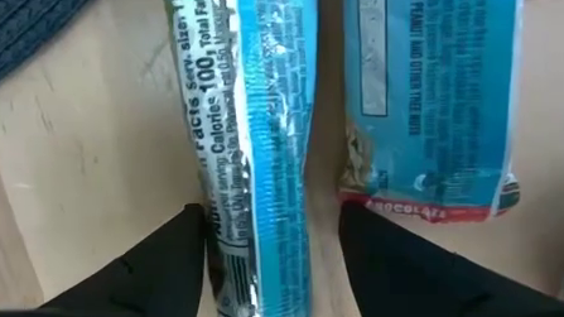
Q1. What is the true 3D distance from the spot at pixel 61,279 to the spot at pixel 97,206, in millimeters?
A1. approx. 27 mm

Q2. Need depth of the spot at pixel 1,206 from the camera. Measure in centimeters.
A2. approx. 10.8 cm

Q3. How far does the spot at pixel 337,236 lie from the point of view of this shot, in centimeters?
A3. approx. 11.1 cm

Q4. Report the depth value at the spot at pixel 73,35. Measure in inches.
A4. approx. 3.8 in

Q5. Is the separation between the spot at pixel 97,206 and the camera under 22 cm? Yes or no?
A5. yes

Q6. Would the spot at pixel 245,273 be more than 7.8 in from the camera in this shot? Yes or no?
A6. no

